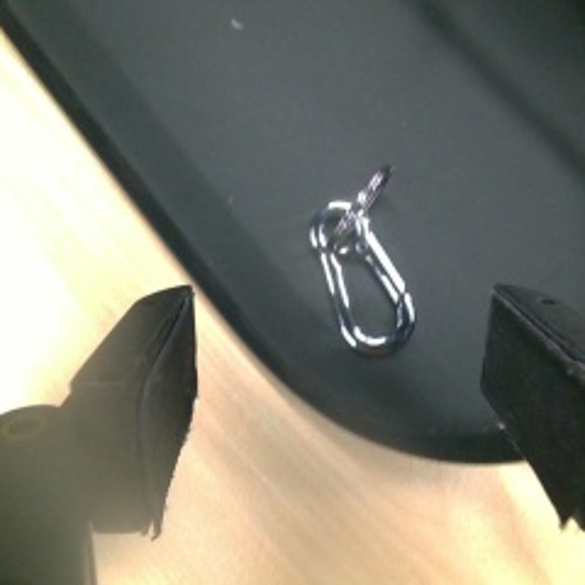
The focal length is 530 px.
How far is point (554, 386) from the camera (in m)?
0.079
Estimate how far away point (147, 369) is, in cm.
7.5
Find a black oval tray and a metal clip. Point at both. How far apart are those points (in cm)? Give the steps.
Black oval tray: pixel (569, 120), depth ≈ 16.7 cm
Metal clip: pixel (342, 237), depth ≈ 17.0 cm
Difference in the image plane ≈ 8.1 cm
Depth difference = 17.0 - 16.7 = 0.3 cm
Distance = √(difference in the image plane² + depth difference²) = √(8.1² + 0.3²) = 8.1 cm
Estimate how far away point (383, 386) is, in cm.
16.7
